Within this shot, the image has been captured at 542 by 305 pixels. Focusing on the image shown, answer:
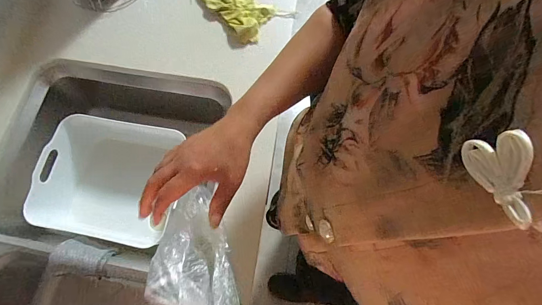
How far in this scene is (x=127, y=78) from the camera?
2.083 feet

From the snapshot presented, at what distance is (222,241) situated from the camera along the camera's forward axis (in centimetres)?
38.4

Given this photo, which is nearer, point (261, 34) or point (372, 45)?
point (372, 45)

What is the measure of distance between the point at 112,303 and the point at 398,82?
2.360ft

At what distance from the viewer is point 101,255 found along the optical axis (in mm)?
545

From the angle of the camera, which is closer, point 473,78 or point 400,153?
point 473,78

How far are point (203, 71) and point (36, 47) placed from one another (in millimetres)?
360

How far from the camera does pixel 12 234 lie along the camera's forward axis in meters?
0.54

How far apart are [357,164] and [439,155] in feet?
0.21

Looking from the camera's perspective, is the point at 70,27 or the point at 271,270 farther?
the point at 271,270

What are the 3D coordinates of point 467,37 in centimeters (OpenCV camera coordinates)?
(11.4, -6.8, 18.5)

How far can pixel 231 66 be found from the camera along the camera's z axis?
25.85 inches

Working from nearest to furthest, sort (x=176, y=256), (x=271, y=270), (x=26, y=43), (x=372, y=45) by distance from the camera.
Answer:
1. (x=372, y=45)
2. (x=176, y=256)
3. (x=26, y=43)
4. (x=271, y=270)

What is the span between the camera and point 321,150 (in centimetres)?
28.5

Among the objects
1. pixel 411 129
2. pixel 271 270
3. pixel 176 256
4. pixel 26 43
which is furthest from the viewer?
pixel 271 270

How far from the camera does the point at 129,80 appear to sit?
638mm

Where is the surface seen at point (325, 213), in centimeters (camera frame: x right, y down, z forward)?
(4.8, 5.4, 28.0)

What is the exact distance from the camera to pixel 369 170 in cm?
24.0

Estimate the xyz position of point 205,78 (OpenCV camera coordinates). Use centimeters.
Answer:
(-14.5, -16.3, 64.8)

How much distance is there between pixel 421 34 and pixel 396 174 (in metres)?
0.10

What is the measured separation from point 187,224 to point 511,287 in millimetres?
364

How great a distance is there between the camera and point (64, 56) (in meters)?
0.61

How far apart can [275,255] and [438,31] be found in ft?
3.96
